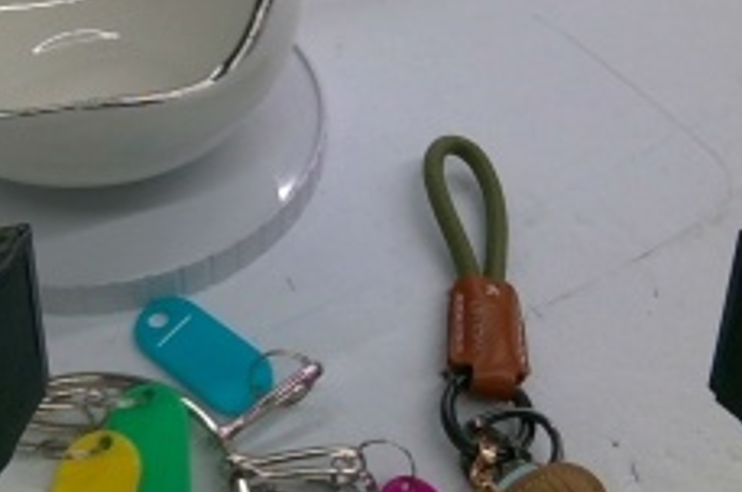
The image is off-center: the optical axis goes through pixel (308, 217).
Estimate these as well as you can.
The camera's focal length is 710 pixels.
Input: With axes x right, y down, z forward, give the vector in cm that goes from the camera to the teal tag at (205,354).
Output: (-3.1, 4.1, 20.9)
